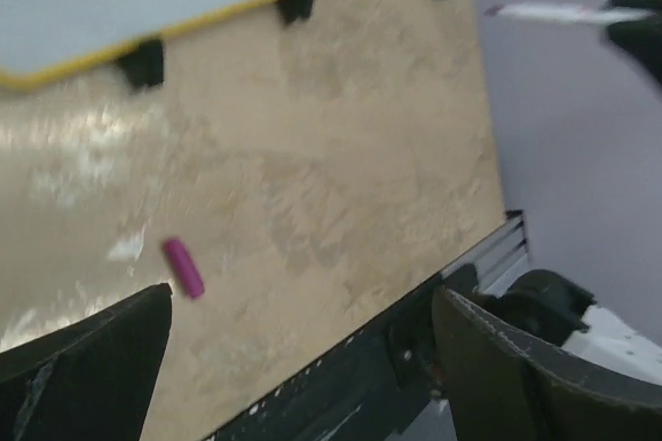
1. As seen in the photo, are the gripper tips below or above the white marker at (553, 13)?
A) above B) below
B
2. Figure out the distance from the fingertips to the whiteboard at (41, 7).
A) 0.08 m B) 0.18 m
B
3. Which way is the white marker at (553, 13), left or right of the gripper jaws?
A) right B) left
A
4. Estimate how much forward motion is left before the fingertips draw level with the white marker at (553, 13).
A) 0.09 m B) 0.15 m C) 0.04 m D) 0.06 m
B
